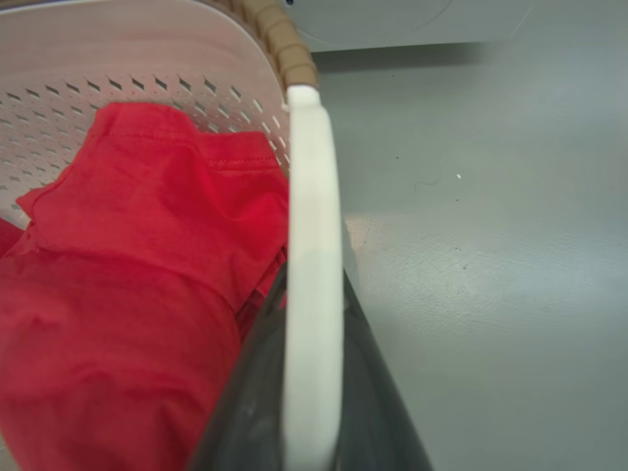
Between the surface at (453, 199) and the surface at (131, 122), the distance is 7.9 inches.
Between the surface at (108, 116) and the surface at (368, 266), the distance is 7.0 inches.
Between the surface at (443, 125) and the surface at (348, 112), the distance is 2.6 inches.
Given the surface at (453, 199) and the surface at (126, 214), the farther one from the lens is the surface at (453, 199).
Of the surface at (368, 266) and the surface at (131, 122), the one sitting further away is the surface at (368, 266).
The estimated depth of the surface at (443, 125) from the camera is 9.0 inches.
